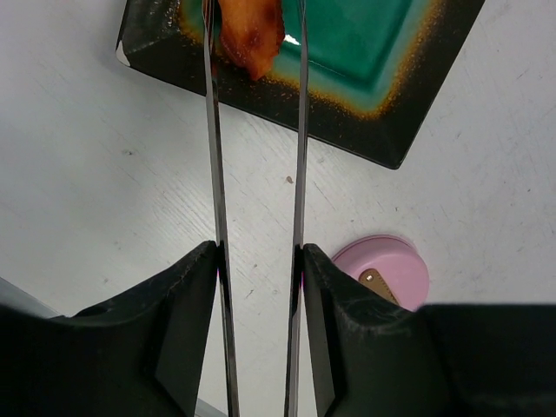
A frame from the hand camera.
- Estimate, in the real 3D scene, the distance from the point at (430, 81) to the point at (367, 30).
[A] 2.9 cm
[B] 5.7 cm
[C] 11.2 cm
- [B] 5.7 cm
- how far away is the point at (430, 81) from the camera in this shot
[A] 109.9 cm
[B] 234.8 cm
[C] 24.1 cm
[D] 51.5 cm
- [C] 24.1 cm
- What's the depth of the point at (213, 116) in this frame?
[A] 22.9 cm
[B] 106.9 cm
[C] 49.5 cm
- [A] 22.9 cm
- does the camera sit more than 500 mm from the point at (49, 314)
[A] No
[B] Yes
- [A] No
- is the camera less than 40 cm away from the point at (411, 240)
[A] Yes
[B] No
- [A] Yes
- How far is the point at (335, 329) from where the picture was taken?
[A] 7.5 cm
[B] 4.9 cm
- [A] 7.5 cm
